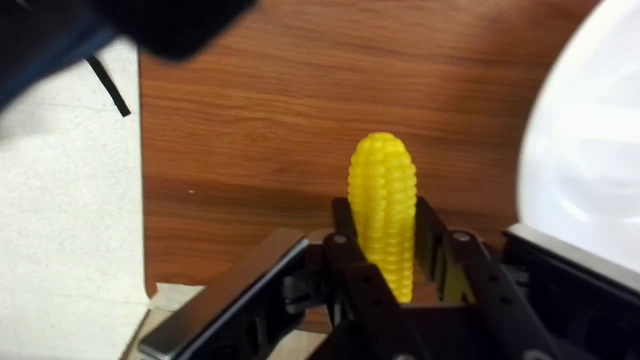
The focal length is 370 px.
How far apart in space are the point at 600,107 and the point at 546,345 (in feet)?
0.71

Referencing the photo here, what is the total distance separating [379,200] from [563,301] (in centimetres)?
7.1

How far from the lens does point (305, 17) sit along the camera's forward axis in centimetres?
21.9

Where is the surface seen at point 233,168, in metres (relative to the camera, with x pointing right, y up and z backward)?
(-0.059, 0.009, -0.247)

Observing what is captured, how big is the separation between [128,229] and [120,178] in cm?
16.3

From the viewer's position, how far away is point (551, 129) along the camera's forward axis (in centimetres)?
16.9

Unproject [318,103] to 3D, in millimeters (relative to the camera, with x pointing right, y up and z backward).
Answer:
(-2, 49, -234)

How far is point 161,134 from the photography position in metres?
0.24

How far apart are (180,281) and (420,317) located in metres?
0.23

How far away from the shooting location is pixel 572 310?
10.4 centimetres

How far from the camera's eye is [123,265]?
1.16 meters

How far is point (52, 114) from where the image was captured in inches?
40.17

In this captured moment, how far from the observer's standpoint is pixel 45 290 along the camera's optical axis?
1.19 meters

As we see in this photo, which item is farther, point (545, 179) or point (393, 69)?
point (393, 69)

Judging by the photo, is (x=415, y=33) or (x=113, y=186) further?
(x=113, y=186)

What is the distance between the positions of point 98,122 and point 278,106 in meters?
0.99

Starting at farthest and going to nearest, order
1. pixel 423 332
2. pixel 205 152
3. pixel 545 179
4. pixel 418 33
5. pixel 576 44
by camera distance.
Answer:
1. pixel 205 152
2. pixel 418 33
3. pixel 545 179
4. pixel 576 44
5. pixel 423 332

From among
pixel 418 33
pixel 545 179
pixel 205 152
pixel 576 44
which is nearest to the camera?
pixel 576 44

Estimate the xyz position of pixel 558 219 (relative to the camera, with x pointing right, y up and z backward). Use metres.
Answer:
(0.139, -0.022, -0.216)

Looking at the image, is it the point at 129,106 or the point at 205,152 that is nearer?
the point at 205,152

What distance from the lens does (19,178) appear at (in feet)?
3.53

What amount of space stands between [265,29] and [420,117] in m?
0.11

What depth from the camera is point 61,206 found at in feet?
3.61
